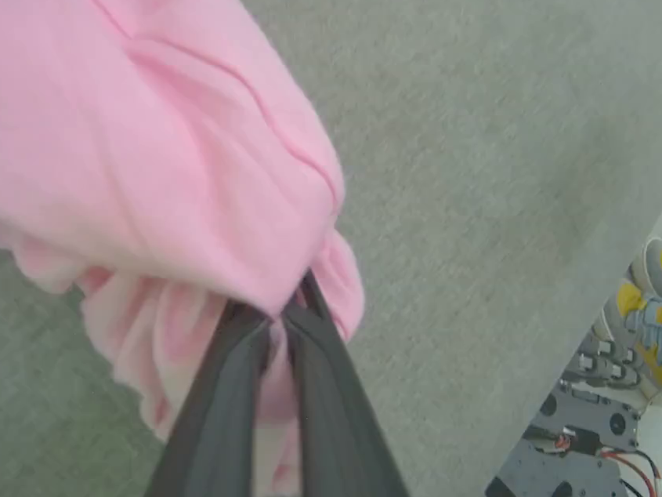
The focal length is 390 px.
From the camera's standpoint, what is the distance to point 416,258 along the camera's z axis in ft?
0.546

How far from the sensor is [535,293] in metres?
0.195

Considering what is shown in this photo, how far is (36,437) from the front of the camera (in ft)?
0.332

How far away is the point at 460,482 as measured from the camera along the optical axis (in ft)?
0.546

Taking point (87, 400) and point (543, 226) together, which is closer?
point (87, 400)

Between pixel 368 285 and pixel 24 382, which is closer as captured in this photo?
pixel 24 382

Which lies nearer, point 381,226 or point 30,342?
point 30,342

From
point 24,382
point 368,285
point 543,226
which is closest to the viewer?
point 24,382

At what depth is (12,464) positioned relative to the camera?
0.098m

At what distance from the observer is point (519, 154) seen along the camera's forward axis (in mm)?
201

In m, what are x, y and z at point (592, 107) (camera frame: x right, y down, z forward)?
(0.144, -0.079, 0.232)

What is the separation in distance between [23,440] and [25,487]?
0.044 feet

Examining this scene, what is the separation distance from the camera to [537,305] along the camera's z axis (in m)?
0.194

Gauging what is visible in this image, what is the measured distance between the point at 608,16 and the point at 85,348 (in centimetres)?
34.1

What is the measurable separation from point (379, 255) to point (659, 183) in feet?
0.644

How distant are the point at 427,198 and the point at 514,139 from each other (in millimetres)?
64

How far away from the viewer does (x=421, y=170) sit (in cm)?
17.3

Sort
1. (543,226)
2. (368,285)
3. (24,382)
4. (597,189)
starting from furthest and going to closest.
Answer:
1. (597,189)
2. (543,226)
3. (368,285)
4. (24,382)

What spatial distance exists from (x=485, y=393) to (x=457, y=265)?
0.055 meters

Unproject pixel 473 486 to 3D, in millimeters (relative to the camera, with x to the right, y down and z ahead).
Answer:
(57, 97, 170)

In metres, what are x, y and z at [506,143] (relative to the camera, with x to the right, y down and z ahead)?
(0.083, -0.051, 0.198)

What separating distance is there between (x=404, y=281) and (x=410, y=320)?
0.016 meters

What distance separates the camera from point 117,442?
0.363 ft
